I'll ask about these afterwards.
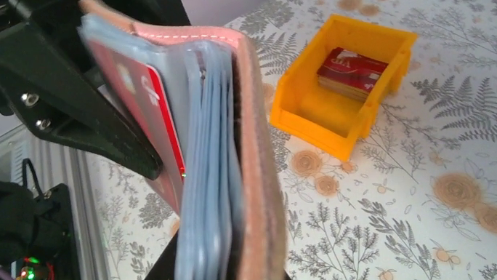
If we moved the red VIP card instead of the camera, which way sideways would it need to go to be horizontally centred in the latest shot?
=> right
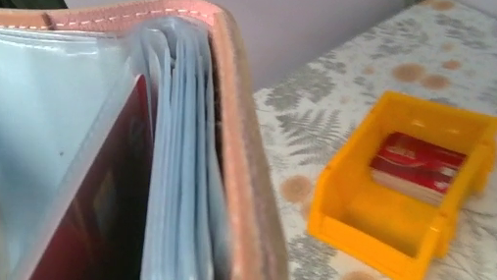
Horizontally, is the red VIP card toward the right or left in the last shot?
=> right
